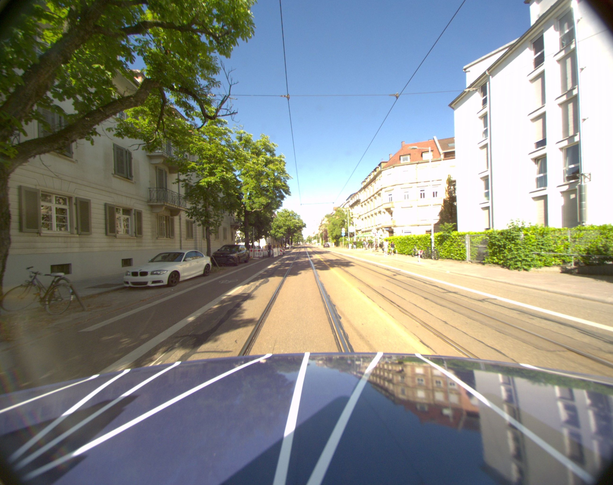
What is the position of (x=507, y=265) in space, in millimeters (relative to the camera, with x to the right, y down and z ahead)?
(9919, 1001, 10687)

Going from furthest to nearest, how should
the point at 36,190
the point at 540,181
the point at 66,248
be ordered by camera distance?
the point at 540,181 > the point at 66,248 > the point at 36,190

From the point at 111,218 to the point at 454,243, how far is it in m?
20.4

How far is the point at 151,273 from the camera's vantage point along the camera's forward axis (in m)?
7.79

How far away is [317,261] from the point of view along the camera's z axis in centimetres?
1786

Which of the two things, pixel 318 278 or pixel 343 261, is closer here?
pixel 318 278

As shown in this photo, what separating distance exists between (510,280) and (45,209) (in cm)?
1860

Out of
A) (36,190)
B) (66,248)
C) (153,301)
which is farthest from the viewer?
(66,248)

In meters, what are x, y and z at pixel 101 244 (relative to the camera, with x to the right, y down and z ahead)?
(-10.33, 0.01, 10.80)

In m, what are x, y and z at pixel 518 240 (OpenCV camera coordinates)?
(9.70, -0.18, 9.94)

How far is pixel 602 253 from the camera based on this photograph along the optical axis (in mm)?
10046

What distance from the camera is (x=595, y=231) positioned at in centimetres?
1003

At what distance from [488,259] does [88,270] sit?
20.2 metres

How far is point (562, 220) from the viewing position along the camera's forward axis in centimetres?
1332

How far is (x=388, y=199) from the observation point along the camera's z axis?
137 feet

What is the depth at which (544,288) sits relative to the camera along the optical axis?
23.3ft

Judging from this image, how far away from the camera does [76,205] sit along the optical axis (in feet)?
31.5

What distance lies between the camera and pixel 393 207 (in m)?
40.3

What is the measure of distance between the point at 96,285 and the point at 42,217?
11.0 ft

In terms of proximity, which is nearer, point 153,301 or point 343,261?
point 153,301

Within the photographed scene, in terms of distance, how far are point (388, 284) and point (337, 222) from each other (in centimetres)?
5509

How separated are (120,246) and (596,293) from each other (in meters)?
19.5

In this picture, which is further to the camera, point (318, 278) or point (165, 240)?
point (165, 240)
